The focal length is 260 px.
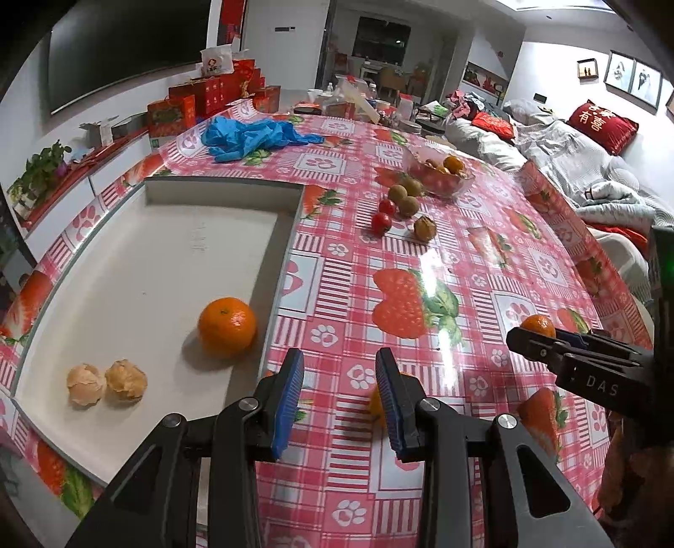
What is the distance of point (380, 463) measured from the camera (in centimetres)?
13.4

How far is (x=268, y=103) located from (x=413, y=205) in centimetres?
266.8

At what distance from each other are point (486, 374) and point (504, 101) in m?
3.36

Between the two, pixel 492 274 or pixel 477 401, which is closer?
pixel 477 401

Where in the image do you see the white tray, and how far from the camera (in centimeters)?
(147,269), 19.1 centimeters

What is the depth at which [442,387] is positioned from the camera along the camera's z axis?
0.571 ft

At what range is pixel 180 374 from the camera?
0.14m

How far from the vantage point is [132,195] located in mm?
217

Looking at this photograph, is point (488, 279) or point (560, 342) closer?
point (560, 342)

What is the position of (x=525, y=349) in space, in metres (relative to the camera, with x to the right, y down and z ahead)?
(0.133, 0.044, 0.148)

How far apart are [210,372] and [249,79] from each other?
2.81m

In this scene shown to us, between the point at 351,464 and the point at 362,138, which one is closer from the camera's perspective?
the point at 351,464

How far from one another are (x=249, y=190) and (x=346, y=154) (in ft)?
0.78

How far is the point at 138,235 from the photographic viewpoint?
0.706 ft

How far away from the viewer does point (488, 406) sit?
0.544 ft

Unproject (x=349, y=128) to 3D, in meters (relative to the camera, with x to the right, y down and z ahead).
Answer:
(0.024, -0.376, 0.532)

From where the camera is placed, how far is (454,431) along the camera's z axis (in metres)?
0.06

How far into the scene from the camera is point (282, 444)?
70mm
